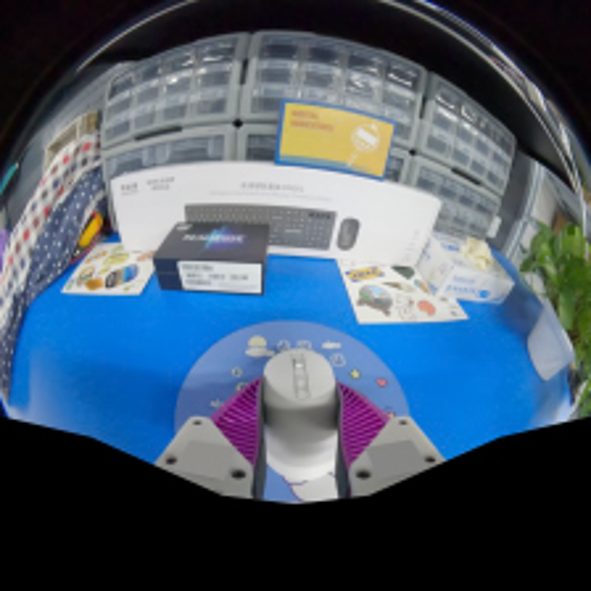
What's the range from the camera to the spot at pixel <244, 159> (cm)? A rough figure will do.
approximately 30 cm
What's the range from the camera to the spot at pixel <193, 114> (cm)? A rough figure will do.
approximately 24 cm
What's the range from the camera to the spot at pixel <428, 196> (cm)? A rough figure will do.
approximately 29 cm
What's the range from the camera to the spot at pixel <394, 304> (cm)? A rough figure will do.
approximately 30 cm
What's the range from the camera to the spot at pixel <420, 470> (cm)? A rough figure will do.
approximately 5 cm
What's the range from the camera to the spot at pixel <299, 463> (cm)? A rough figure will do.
approximately 13 cm
